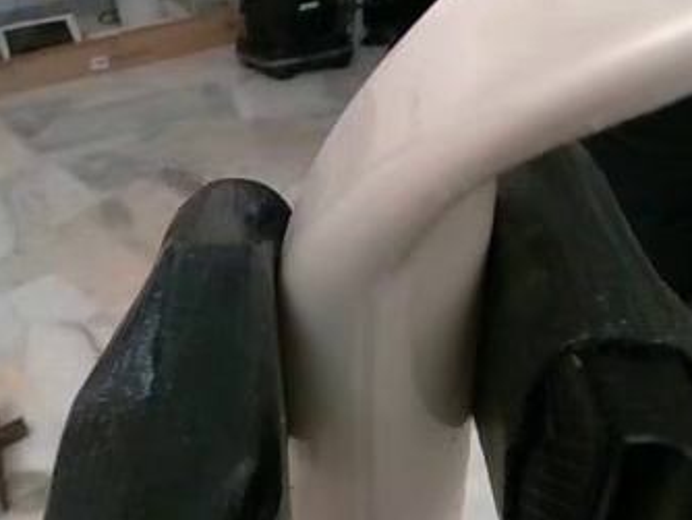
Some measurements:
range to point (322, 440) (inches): 3.4
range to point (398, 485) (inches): 3.6
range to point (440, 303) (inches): 2.9
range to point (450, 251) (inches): 2.7
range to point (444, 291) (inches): 2.8
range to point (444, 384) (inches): 3.2
